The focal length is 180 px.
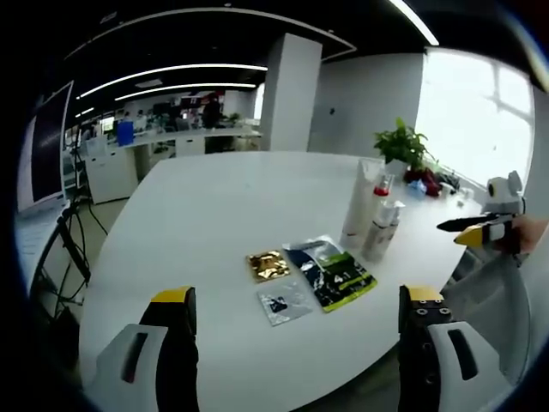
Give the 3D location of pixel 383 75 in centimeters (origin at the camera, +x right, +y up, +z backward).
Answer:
(140.2, 209.8, -194.0)

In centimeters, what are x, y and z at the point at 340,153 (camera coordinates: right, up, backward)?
(88.4, 104.8, -308.0)

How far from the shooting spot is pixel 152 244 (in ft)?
0.95

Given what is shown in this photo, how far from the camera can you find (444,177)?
3.601ft

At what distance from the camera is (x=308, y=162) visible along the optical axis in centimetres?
100.9

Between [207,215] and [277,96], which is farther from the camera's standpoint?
[277,96]

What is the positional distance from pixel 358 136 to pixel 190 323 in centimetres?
313.5

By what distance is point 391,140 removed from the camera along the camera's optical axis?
3.032 ft

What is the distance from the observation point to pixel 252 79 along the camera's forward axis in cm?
425.0

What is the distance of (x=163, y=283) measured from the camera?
22.2cm

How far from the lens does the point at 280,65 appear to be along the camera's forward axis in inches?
81.24

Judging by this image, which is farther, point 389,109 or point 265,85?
point 265,85

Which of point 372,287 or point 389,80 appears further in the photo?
point 389,80

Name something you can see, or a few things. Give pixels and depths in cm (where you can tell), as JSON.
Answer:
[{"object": "pillar", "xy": [291, 90], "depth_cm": 236.0}, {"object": "white table", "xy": [214, 214], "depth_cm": 42.3}, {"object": "red collar", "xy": [382, 190], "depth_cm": 33.3}, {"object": "tripod", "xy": [75, 250]}, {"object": "tall white tube", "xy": [359, 201], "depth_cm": 32.1}, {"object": "potted plant", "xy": [401, 146], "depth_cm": 84.1}]

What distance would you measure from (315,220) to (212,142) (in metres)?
3.12

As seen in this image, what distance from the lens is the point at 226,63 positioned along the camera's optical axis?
9.857ft

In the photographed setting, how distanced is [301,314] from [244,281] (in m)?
0.10

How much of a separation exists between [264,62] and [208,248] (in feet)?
15.52
